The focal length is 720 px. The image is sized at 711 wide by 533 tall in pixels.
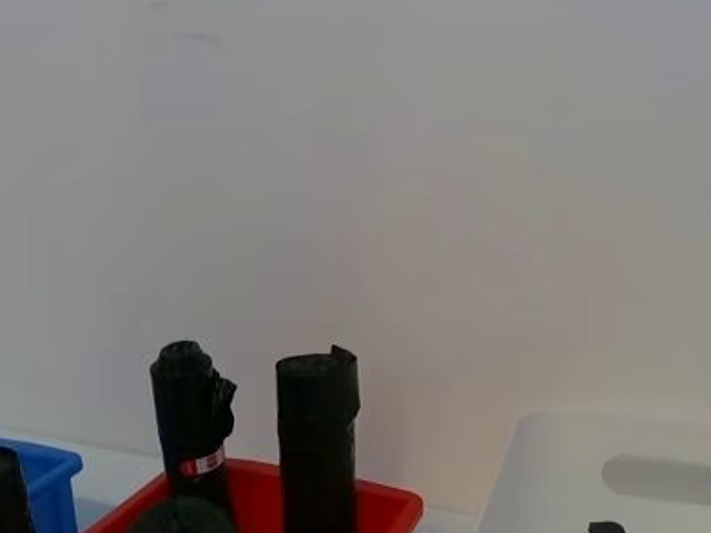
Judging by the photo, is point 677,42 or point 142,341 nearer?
point 677,42

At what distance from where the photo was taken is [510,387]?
0.503 metres

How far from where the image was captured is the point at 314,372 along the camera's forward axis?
404mm

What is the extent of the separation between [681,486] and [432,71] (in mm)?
317

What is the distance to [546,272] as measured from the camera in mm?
474

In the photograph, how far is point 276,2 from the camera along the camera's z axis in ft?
1.676

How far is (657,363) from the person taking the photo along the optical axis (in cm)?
45.7

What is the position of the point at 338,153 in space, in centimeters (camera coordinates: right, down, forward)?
(-1.1, -7.9, 51.6)

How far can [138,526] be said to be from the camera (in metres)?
0.257

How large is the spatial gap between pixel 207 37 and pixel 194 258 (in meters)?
0.166

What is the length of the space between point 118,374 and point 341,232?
0.843ft

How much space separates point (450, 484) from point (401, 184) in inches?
9.24

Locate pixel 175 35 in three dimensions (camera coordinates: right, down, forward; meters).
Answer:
(-0.130, -0.167, 0.548)

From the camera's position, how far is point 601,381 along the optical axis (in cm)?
47.6

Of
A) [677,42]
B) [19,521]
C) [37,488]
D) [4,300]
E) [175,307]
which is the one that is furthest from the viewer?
[4,300]

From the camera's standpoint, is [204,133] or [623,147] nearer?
[623,147]

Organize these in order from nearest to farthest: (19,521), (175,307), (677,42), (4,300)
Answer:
1. (19,521)
2. (677,42)
3. (175,307)
4. (4,300)

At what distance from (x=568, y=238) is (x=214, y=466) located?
27.1 cm

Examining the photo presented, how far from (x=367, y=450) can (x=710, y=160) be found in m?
0.329

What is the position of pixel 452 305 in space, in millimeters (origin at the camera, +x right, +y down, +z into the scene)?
(70, 28, 507)

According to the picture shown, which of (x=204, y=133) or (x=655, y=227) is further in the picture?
(x=204, y=133)

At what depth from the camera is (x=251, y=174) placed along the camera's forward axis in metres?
0.548

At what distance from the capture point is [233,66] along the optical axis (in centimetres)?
53.5
